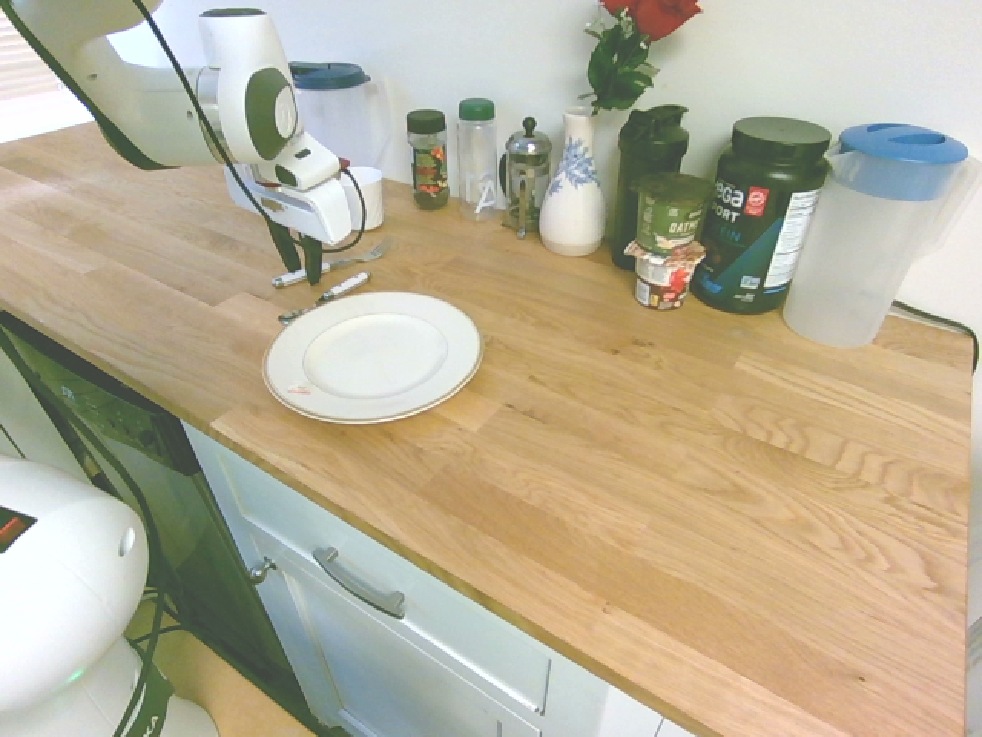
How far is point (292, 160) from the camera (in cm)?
70.8
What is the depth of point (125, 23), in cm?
42.8
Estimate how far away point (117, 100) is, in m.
0.558
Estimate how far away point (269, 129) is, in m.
0.608
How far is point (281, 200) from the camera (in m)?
0.769
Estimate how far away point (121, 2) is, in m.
0.406
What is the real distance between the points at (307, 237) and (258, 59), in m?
0.228
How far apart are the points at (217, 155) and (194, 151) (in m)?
0.021
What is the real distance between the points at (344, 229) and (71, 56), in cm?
32.7
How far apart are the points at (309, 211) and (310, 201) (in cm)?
3.1
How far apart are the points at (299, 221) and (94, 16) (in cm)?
36.2
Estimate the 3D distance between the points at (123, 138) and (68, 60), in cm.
11.0
